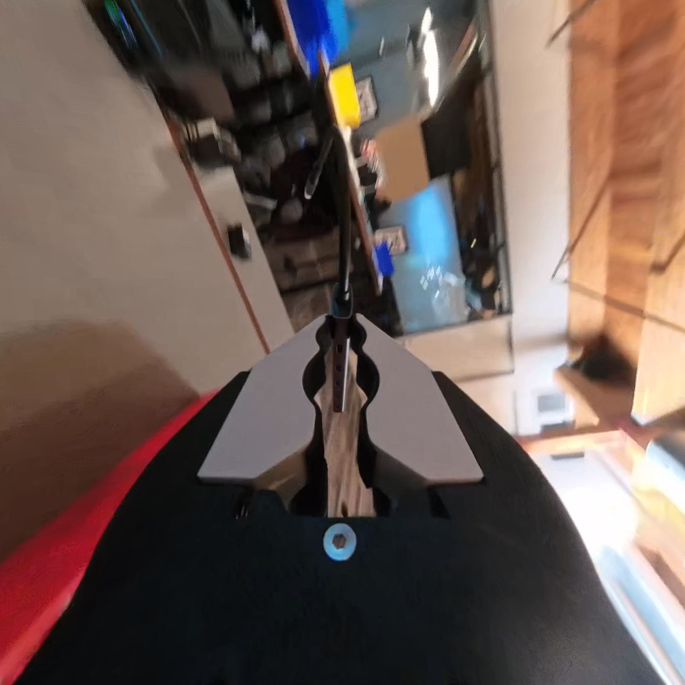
**Question:** Distance from camera: which is greater, pixel (194, 68) or pixel (57, 308)?
(A) pixel (194, 68)
(B) pixel (57, 308)
**Answer:** (A) pixel (194, 68)

**Question:** Need depth of pixel (236, 0) from the camera.
(A) 1.73 metres
(B) 5.31 metres
(C) 2.52 metres
(D) 3.65 metres
**Answer:** (A) 1.73 metres

**Question:** camera to pixel (59, 409) distance pls
(A) 0.11 metres
(B) 0.23 metres
**Answer:** (B) 0.23 metres

